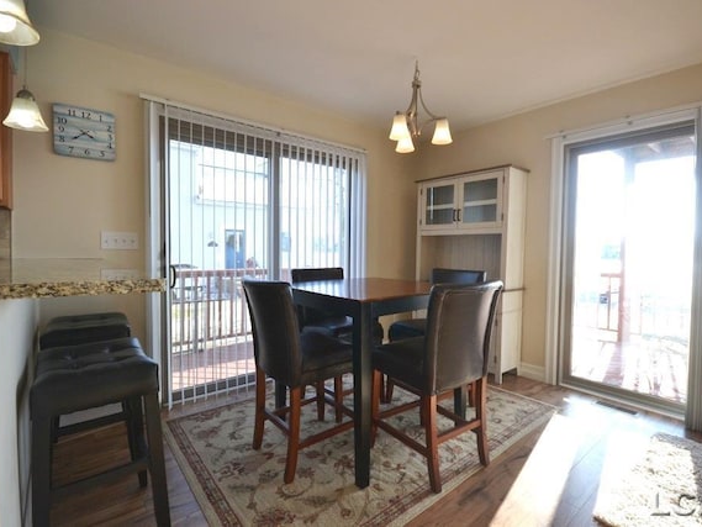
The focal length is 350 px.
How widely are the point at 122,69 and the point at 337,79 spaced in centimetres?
147

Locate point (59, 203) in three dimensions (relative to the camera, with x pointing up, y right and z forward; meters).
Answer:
(0.37, -1.80, 2.24)

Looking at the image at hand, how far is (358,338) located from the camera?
5.34 ft

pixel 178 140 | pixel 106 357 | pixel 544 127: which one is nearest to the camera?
pixel 106 357

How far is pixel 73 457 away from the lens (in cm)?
195

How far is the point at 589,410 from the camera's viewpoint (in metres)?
2.47

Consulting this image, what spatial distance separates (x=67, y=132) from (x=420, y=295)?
236 centimetres

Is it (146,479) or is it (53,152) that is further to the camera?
(53,152)

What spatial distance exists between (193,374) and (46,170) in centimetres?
163

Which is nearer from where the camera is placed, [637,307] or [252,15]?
[252,15]

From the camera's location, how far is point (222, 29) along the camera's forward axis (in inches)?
83.9

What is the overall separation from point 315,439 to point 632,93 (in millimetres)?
3247

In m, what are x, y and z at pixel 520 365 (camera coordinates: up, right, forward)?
(-0.97, 1.60, 3.25)

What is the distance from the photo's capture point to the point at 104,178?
2372 millimetres

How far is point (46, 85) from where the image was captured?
219 cm

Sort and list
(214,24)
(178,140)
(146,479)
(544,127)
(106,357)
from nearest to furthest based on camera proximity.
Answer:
(106,357)
(146,479)
(214,24)
(178,140)
(544,127)

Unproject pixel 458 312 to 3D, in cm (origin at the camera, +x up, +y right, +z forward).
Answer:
(-23, 50, 159)

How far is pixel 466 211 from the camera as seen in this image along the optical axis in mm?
3345

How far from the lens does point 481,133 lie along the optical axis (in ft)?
11.6

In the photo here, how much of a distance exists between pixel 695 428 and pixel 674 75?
2397 mm

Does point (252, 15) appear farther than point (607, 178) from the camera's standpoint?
No

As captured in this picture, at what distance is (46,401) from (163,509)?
0.60m

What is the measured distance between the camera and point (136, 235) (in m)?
2.48
